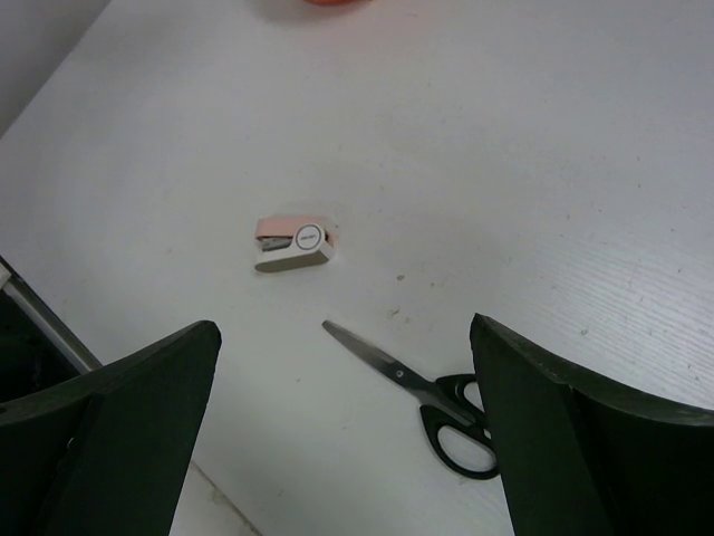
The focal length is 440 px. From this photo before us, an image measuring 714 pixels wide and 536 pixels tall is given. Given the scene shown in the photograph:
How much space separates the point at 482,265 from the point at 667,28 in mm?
231

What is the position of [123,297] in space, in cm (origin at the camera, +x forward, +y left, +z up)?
(40.6, 21.9, -2.4)

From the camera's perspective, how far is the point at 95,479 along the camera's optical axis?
80 millimetres

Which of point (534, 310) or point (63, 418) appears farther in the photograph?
point (534, 310)

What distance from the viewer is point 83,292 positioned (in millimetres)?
422

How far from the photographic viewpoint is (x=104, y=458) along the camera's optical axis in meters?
0.083

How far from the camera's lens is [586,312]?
0.946ft

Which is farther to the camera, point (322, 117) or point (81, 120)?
point (81, 120)

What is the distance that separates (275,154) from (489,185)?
0.193m

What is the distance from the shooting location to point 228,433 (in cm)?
33.6

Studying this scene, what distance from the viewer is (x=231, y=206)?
0.400 m

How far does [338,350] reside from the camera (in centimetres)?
33.0

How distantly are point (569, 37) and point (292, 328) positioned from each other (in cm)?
32.2

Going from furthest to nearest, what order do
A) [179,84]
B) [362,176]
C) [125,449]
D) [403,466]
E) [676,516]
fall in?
[179,84] → [362,176] → [403,466] → [125,449] → [676,516]

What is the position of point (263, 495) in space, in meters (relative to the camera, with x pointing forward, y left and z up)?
(0.314, 0.068, -0.161)

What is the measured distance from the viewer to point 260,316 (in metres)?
0.358

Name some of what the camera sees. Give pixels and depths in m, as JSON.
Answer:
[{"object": "stapler", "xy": [292, 243], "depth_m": 0.339}, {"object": "scissors", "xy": [418, 391], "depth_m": 0.302}]

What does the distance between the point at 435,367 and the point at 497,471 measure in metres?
0.074
